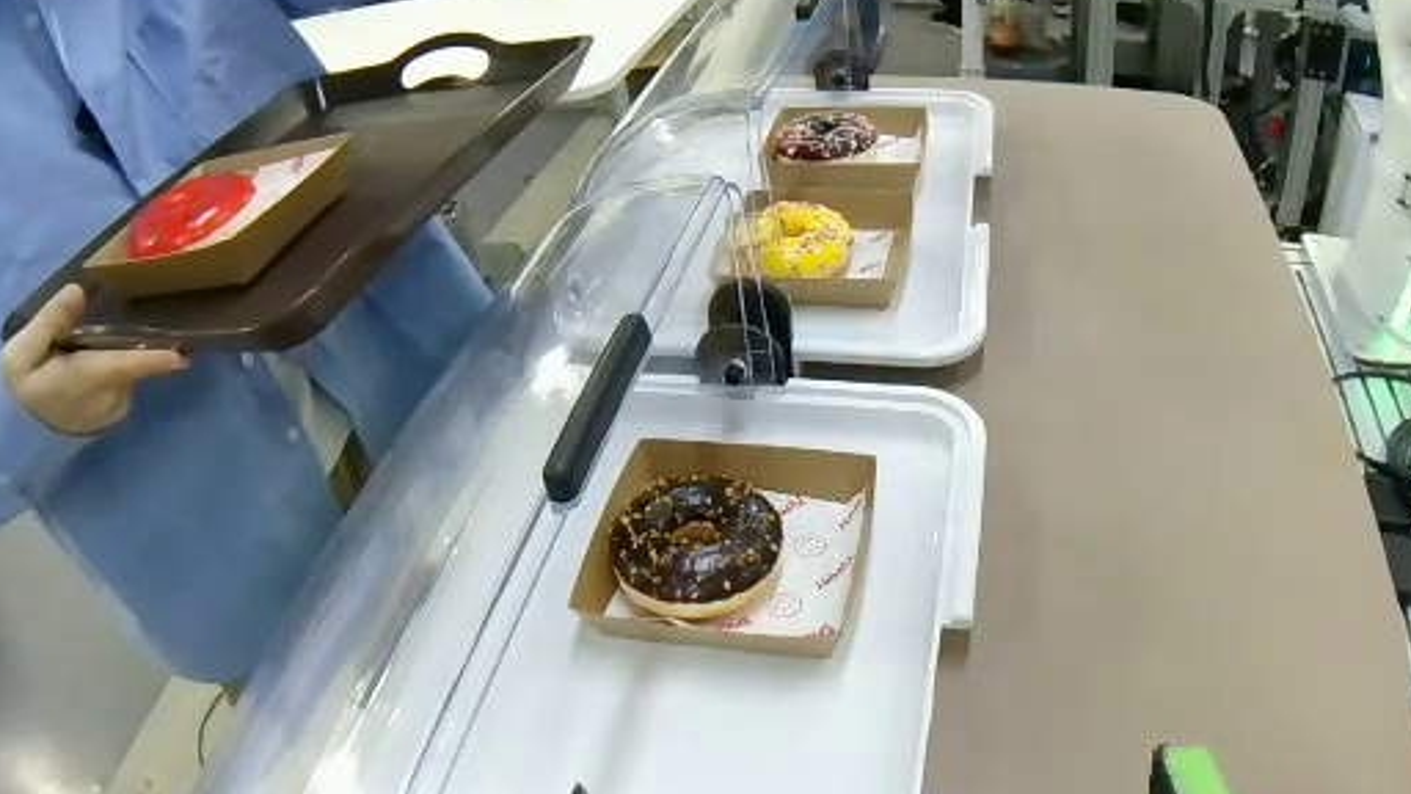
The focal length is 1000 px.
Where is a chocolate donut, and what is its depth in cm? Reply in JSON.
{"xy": [698, 536], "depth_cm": 54.4}
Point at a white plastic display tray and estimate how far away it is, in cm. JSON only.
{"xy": [753, 778], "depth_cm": 45.4}
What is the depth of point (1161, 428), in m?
0.67
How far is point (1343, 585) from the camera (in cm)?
55.4
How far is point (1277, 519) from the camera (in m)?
0.60
